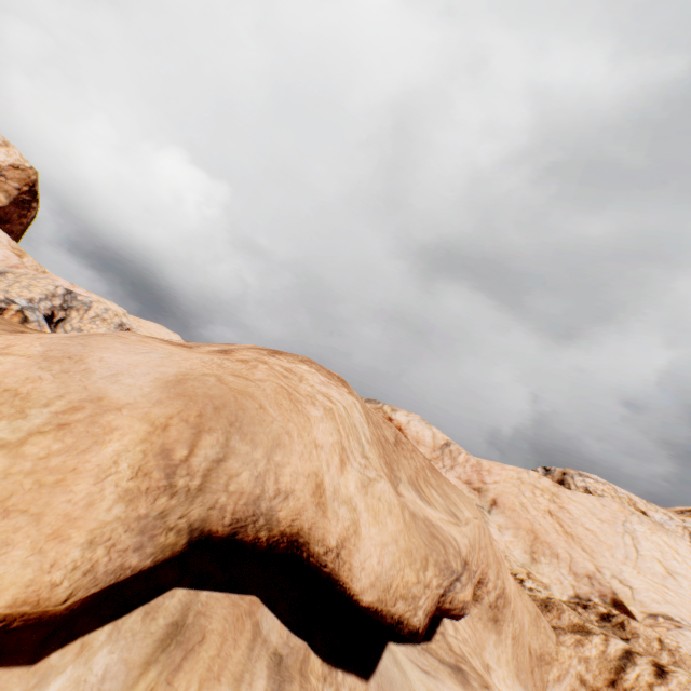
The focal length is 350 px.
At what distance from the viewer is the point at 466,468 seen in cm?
2941

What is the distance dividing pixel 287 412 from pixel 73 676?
283 cm

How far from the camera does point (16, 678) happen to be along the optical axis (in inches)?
105

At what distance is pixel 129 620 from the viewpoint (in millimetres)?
3256

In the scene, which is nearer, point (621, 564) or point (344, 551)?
point (344, 551)

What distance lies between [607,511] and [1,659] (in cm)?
3030

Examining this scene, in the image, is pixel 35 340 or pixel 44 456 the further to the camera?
pixel 35 340

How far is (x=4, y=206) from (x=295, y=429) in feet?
232

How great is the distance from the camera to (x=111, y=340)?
4059 millimetres

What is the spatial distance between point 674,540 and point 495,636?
884 inches

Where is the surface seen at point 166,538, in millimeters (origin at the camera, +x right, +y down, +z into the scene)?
(-1517, 1636, 2934)

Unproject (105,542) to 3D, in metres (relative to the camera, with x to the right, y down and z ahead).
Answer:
(-1.83, 1.50, 2.63)

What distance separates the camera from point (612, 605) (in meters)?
17.3

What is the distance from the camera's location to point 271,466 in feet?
12.4

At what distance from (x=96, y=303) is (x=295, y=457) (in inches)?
1477

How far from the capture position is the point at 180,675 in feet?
9.88

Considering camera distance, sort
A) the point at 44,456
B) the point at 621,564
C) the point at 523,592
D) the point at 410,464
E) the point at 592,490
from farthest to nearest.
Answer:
the point at 592,490 → the point at 621,564 → the point at 523,592 → the point at 410,464 → the point at 44,456

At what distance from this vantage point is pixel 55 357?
335 centimetres

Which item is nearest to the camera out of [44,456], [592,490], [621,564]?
[44,456]

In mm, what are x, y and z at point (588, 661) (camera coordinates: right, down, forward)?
(6601, 8562, 9367)

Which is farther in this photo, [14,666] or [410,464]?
[410,464]

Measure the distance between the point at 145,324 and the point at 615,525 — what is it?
57138mm

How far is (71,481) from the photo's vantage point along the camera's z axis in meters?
2.64
